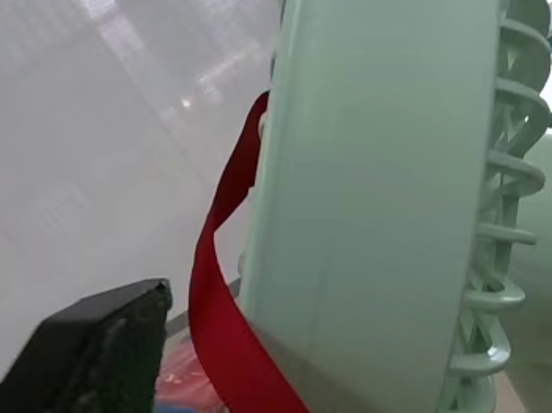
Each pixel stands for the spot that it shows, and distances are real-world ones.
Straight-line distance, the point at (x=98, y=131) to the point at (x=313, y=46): 65.7 cm.
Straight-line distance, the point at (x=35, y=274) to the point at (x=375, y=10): 71.7 cm.
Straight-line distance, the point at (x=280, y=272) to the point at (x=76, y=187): 67.6 cm.
